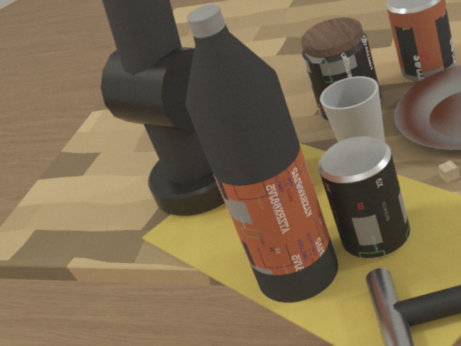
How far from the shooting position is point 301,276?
0.816 m

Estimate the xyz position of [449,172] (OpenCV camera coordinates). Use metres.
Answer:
(0.243, 0.000, 0.906)

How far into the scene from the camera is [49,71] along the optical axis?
3.170m

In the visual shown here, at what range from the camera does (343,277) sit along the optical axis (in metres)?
0.841

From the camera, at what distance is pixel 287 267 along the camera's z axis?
80.8 centimetres

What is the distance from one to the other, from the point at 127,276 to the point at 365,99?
1.165 ft

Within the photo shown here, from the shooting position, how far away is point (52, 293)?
202.2 cm

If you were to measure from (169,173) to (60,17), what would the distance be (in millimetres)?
2780

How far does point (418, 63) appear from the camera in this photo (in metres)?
1.078

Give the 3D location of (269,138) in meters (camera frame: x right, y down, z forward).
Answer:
(0.035, -0.031, 0.730)

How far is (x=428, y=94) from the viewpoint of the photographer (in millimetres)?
1050

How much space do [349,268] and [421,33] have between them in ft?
1.196

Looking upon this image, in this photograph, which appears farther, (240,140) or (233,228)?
(233,228)

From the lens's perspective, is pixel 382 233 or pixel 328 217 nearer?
pixel 382 233

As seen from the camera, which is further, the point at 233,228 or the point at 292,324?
the point at 292,324

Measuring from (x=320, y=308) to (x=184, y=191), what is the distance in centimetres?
26.0

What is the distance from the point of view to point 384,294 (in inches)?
30.23

